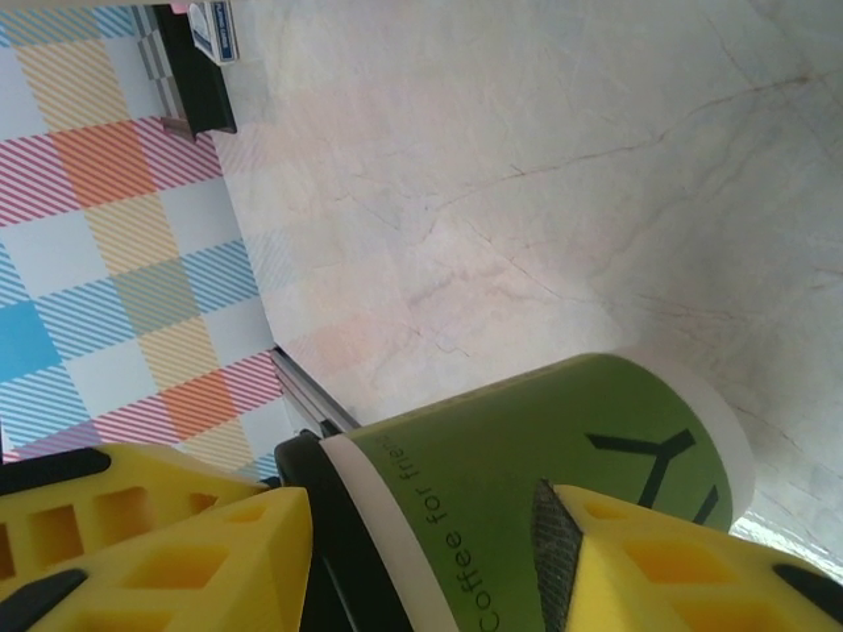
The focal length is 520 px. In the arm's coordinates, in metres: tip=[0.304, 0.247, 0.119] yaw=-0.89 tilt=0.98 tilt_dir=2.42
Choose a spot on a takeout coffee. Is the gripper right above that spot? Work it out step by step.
Takeout coffee: at (527, 435)
Where the gripper would land: (750, 314)
Offset right in the image ≈ -0.010 m
Offset up in the image ≈ -0.010 m
Image right, in the arm's axes = (cos(yaw), sin(yaw)) = (cos(-0.89), sin(-0.89)) = (0.629, -0.777)
Image up, in the arm's axes = (-sin(yaw), cos(yaw)) = (0.777, 0.629)
Move = offset right · image right + offset up · image up = -0.010 · (0.629, -0.777) + (-0.010) · (0.777, 0.629) = (-0.014, 0.001) m
New position = tip + move = (0.304, 0.247) + (-0.014, 0.001) = (0.290, 0.248) m
Distance to move = √((-0.014)² + 0.001²) = 0.014 m
Lined up (within 0.02 m)? 0.014 < 0.02, so yes
